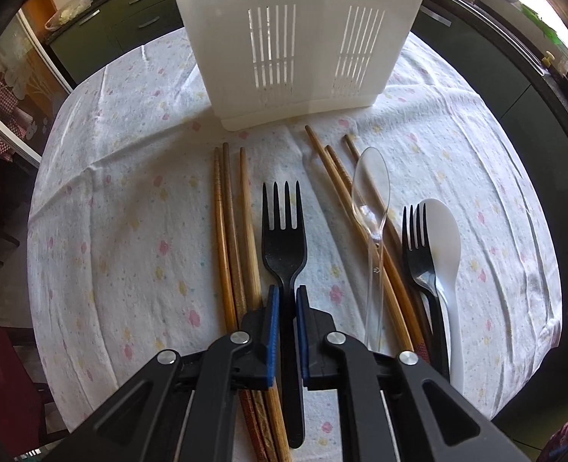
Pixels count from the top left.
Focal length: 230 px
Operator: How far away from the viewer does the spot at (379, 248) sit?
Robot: 136 millimeters
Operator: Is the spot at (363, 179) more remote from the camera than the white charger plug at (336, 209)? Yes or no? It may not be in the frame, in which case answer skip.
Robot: skip
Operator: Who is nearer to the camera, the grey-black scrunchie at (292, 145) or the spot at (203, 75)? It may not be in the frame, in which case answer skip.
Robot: skip
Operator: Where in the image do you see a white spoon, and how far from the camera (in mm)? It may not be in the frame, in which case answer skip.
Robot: (444, 245), 136 millimeters
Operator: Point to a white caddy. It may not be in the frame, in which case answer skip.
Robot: (300, 48)
